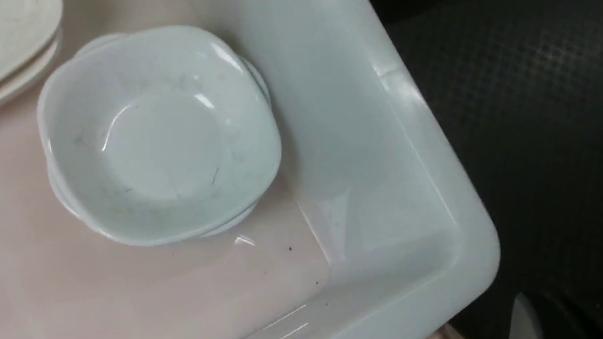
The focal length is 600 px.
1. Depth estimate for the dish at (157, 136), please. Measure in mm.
about 380 mm
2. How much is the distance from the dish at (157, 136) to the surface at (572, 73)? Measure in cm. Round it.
about 35 cm
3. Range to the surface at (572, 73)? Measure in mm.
about 502 mm
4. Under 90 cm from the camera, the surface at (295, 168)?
yes
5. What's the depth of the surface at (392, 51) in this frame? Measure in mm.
about 294 mm
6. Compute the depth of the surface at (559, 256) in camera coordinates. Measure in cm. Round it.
about 44 cm
